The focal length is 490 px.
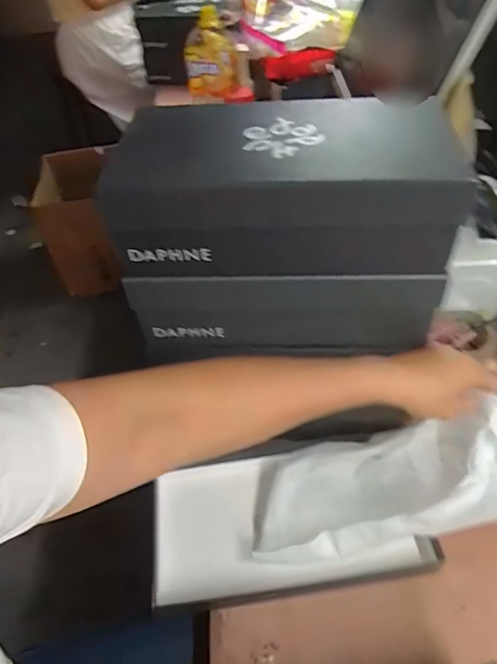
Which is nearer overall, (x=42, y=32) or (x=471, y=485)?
(x=471, y=485)

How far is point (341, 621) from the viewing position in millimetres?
506

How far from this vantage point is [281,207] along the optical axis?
397 millimetres

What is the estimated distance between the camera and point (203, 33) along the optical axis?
1035 millimetres

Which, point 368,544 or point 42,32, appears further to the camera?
point 42,32

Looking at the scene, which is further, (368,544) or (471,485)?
(368,544)

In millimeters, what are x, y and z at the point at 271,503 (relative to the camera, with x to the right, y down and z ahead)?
(25, 193, 554)

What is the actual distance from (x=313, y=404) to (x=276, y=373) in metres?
0.044

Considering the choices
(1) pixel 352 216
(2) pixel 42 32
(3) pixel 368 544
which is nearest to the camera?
(1) pixel 352 216

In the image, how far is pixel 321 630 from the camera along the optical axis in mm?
501

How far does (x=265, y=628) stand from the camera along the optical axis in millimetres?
506

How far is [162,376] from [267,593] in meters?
0.280

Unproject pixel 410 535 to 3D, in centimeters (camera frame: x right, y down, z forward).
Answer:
(16.8, 21.2, 51.3)

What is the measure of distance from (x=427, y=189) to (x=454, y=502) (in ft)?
0.970

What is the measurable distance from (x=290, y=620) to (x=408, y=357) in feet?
0.980

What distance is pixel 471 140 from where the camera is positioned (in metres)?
0.906

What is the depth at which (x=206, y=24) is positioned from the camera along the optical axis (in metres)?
1.011

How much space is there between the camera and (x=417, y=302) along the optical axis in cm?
46.3

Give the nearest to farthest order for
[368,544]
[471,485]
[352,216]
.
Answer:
[352,216] → [471,485] → [368,544]

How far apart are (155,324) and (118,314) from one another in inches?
54.58

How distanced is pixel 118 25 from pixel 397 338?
1665 mm

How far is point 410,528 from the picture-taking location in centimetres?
49.9

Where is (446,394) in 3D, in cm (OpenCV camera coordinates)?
(17.4, 5.5, 43.5)
